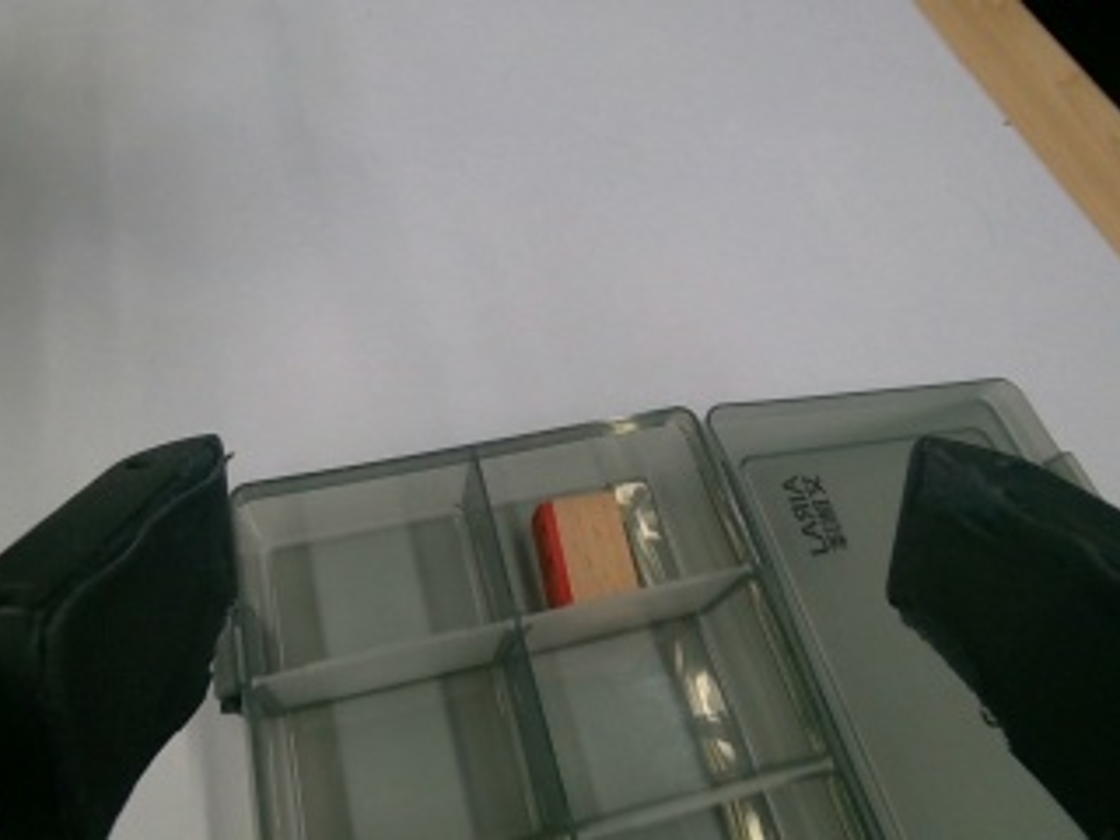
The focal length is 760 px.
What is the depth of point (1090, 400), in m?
0.29
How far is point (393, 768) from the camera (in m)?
0.20
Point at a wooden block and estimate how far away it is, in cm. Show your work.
Position in the image: (586, 561)
Endpoints: (542, 555), (624, 539)
Apparent span = √((624 − 542)² + (555 − 539)²) = 84 px
Actual span ≈ 2.5 cm
Distance = focal length × actual span / apparent span = 760 × 2.5 / 84 = 22.6 cm
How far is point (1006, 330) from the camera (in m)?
0.30
